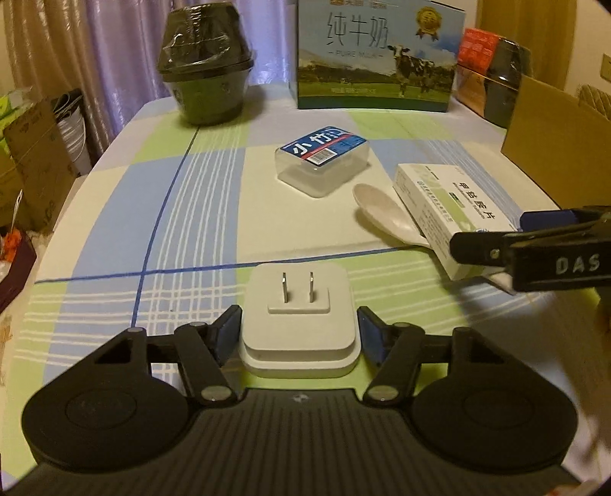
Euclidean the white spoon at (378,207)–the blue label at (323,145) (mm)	82
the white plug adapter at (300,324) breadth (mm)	55
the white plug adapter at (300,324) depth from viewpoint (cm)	13.1
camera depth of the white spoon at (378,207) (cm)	21.6
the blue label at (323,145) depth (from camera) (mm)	252
